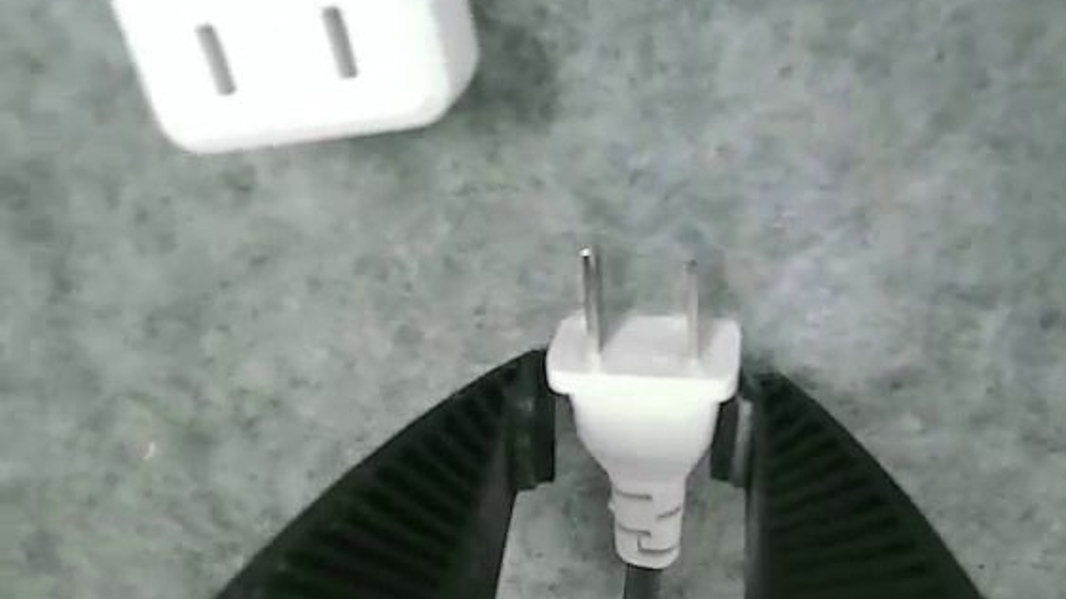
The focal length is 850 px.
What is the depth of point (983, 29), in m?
0.10
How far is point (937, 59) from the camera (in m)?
0.10
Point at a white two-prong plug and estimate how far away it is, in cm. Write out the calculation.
Pixel: (647, 381)
Edges: (546, 373), (711, 430)
Span in the image = √((711 − 546)² + (430 − 373)²) = 175 px
Actual span ≈ 2.2 cm
Depth = focal length × actual span ÷ span in the image = 850 × 2.2 ÷ 175 = 10.7 cm
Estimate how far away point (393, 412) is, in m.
0.12
